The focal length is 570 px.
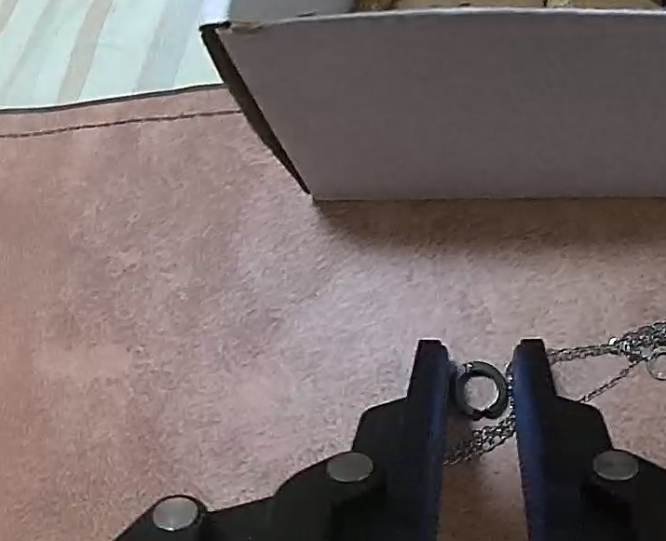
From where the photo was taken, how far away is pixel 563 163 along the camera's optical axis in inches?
4.74

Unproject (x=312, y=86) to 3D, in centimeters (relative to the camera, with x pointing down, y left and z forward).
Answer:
(-3.4, 0.5, 10.5)

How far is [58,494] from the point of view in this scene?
0.486 ft

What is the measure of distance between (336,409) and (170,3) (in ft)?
0.55

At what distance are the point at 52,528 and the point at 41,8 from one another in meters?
0.22

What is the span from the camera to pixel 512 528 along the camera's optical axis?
0.384 feet

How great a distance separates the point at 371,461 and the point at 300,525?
1.7 centimetres

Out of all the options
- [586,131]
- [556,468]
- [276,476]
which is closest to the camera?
[556,468]

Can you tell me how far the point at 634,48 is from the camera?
8.0 centimetres

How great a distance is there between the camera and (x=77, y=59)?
0.684 ft

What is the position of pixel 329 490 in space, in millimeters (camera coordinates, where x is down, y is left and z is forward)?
(31, 2, 78)

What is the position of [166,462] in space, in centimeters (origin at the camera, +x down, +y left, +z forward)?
(5.1, 4.7, 14.4)

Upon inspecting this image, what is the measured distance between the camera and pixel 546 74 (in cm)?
9.1

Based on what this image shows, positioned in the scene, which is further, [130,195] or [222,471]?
[130,195]

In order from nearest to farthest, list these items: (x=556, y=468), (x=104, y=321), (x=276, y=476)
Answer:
(x=556, y=468), (x=276, y=476), (x=104, y=321)

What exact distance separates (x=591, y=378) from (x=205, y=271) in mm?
106

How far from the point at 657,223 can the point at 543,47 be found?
72 mm

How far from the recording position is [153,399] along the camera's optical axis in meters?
0.15

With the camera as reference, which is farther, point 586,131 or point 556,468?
point 586,131

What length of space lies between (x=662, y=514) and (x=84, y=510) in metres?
0.15

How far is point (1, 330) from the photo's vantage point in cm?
17.3

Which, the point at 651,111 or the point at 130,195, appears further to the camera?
the point at 130,195

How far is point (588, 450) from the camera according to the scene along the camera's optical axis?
8.2 centimetres
